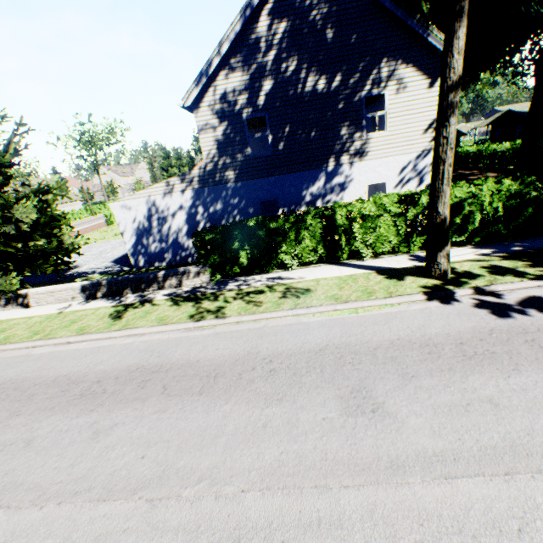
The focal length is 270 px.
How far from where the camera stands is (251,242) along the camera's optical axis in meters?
10.2

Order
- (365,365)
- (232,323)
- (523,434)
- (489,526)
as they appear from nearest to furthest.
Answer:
1. (489,526)
2. (523,434)
3. (365,365)
4. (232,323)

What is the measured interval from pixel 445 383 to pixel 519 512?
6.23ft

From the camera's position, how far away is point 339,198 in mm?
12719

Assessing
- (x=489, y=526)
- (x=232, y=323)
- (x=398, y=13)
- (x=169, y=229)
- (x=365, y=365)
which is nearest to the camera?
(x=489, y=526)

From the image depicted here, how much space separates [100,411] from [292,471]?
402 centimetres

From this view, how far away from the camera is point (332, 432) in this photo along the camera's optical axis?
4.24 meters

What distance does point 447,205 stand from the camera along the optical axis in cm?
734

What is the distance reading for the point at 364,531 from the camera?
3.08 m

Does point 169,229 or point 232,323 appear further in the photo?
point 169,229

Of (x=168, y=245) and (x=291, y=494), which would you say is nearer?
(x=291, y=494)

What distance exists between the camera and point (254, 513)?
3402mm

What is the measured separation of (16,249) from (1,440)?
9337 millimetres

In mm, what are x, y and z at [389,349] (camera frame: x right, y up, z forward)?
(2519, -1652, 5777)

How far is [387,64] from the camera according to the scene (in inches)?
425

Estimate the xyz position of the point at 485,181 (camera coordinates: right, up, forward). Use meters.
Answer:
(7.77, 3.25, 9.84)

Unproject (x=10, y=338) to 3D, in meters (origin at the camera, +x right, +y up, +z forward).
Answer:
(-8.55, -2.18, 8.90)

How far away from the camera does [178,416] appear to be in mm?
5000

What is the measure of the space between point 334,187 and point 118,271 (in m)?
12.0

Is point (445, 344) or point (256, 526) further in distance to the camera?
point (445, 344)

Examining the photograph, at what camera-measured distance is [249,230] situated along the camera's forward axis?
10266 millimetres

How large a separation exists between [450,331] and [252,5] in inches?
496

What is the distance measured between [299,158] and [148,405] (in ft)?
35.7
